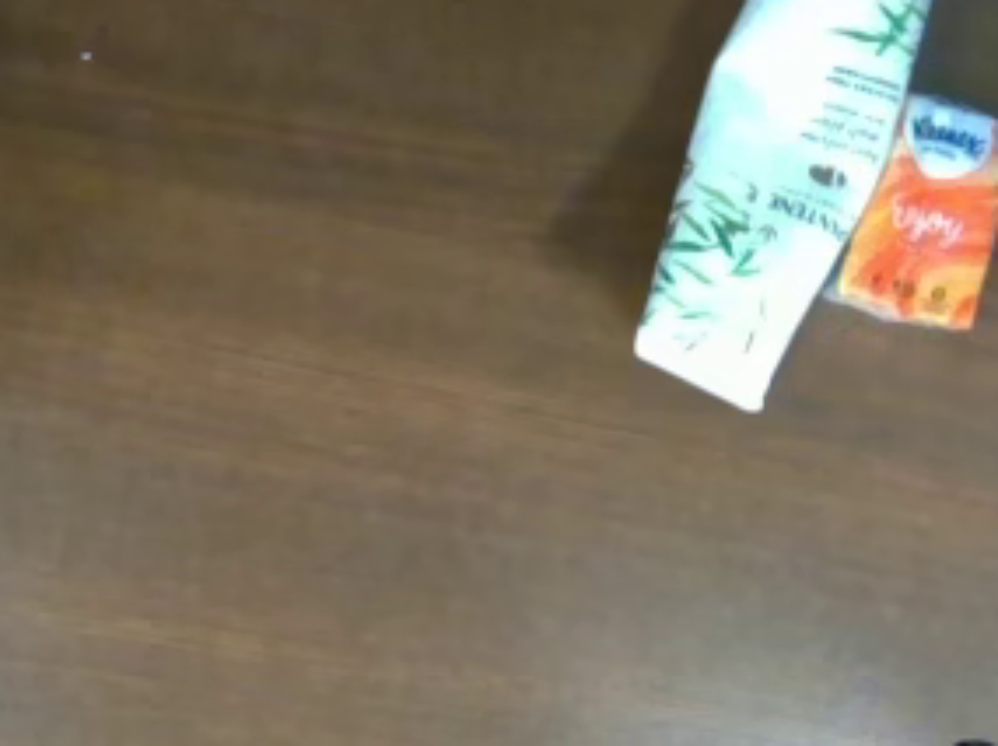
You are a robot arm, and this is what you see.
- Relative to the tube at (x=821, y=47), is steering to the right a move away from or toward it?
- Toward.
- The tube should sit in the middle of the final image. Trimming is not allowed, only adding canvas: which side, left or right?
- Right.
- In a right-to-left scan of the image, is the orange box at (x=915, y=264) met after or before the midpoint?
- Before.
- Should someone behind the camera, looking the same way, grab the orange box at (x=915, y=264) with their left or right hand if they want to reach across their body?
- Left.
